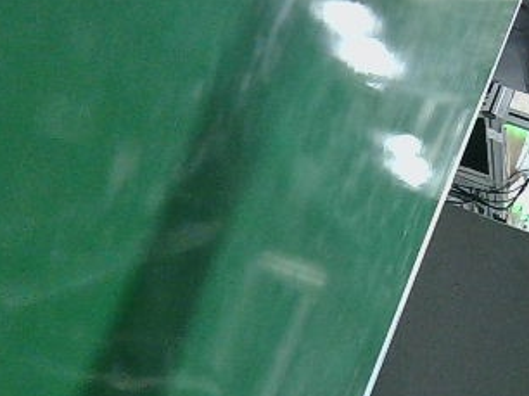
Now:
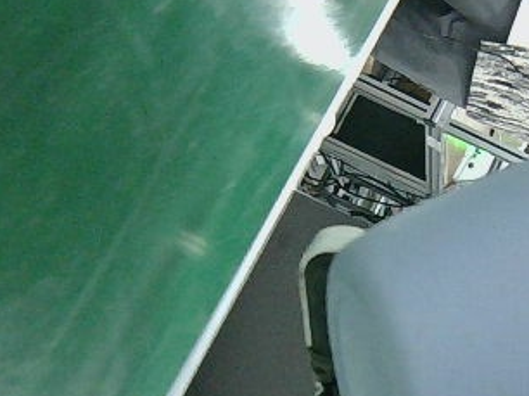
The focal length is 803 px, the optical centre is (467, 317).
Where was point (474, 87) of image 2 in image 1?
out of view
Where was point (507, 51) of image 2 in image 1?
out of view
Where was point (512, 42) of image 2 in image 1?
out of view
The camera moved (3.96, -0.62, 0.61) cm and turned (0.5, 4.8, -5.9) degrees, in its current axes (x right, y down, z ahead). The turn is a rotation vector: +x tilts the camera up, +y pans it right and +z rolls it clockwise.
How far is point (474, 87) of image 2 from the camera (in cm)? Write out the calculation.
Match in image 1: out of view, so can't triangulate
Depth ≈ 143.7 cm
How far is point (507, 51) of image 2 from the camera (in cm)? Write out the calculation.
Match in image 1: out of view, so can't triangulate
Depth ≈ 139.4 cm
